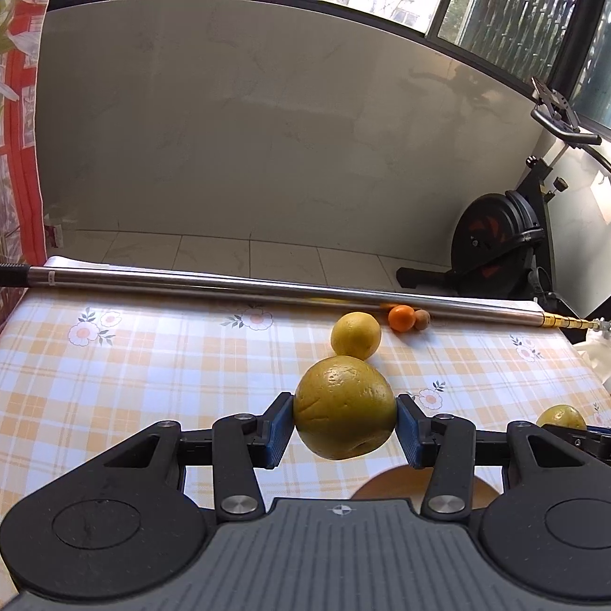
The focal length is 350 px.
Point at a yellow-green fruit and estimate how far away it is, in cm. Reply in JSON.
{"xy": [345, 407], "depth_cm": 12.8}
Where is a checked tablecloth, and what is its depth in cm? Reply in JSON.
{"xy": [138, 376], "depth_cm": 30.7}
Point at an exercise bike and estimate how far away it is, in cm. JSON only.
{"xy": [505, 239], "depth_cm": 122.7}
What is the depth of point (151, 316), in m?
0.372
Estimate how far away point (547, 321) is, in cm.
60.3
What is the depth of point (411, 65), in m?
1.072
